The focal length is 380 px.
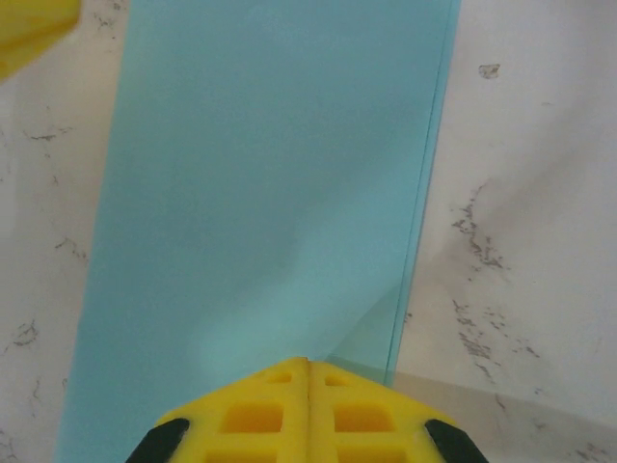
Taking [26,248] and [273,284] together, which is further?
[26,248]

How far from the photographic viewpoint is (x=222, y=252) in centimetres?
9.5

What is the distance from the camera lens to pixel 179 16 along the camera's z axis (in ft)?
0.332

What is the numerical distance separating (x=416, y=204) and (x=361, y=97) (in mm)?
26

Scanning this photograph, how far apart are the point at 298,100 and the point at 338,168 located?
1.9 cm

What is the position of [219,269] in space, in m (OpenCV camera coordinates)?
(-0.022, 0.009, 0.095)

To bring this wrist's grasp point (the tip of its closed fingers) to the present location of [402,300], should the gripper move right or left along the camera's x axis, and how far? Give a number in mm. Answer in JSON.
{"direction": "right", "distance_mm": 19}

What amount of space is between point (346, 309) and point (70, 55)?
0.112m

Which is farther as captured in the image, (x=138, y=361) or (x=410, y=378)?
(x=138, y=361)

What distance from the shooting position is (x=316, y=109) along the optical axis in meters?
0.086

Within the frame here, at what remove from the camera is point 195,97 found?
0.099 metres

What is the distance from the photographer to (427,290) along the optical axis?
3.06 inches

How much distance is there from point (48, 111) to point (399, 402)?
0.130 meters

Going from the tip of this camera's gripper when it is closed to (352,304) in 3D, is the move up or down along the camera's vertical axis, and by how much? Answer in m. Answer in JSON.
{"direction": "up", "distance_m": 0.021}

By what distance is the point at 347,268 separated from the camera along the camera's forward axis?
0.083 m

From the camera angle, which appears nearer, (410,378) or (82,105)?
(410,378)

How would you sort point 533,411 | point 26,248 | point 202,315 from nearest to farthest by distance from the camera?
point 533,411 < point 202,315 < point 26,248

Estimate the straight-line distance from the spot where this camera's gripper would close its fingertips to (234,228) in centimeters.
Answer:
4.2

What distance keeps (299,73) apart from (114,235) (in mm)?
69

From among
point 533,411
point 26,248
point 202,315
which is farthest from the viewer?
point 26,248

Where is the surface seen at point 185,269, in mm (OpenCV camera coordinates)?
(-32, 9, 99)

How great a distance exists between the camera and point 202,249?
0.319 feet

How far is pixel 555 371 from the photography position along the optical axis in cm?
7.0

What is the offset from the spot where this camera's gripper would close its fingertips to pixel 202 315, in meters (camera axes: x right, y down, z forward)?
(-0.028, -0.015, 0.004)

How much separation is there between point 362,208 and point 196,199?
0.143 feet

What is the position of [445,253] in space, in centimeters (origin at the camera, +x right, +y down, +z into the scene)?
(2.8, 0.4, 7.7)

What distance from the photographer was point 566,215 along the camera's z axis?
0.069m
